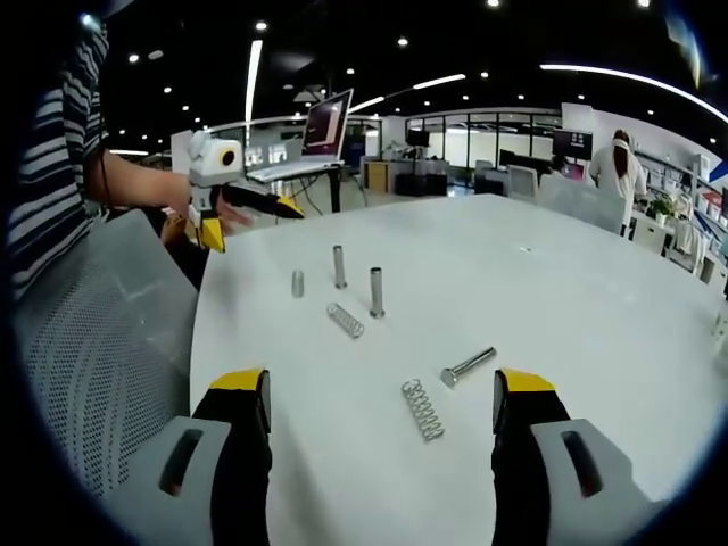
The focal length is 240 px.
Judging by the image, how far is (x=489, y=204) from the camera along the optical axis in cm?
87.9

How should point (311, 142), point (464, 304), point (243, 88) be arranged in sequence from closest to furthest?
point (464, 304) → point (311, 142) → point (243, 88)

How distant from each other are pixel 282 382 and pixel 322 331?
7.6 centimetres

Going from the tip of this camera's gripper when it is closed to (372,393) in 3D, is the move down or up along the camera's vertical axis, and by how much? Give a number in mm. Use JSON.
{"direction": "down", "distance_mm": 38}

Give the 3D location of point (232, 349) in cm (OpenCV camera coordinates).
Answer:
(-15.0, 8.5, 21.4)

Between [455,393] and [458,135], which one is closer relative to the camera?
[455,393]

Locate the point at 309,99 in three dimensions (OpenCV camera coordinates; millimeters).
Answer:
(-1435, -3825, 4308)

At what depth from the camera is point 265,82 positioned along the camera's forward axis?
3355mm

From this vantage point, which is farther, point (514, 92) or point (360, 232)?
point (514, 92)

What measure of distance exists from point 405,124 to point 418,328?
19.965ft

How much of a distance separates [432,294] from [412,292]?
27mm

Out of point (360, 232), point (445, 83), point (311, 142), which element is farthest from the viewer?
point (445, 83)

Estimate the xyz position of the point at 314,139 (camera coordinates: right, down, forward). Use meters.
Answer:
(-0.223, -0.490, 0.794)

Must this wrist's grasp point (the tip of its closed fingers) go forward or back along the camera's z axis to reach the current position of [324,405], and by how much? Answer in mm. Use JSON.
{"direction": "forward", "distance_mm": 38}

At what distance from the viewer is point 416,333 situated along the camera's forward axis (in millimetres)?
238

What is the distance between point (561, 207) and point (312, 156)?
1.077 m

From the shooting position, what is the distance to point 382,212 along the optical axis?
0.717 metres

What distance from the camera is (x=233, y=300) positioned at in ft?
0.979

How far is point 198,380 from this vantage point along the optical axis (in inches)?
6.71

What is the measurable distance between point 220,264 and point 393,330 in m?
0.378

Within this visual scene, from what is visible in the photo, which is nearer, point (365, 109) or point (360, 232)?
point (360, 232)

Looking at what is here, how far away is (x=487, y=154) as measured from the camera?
462.4 centimetres

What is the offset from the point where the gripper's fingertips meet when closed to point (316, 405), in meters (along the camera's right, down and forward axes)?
(-0.049, 0.045, 0.038)

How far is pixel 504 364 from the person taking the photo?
0.189m

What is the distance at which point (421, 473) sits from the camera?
4.34 inches

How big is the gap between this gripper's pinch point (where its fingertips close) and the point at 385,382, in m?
0.068

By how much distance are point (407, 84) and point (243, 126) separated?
12.448 feet
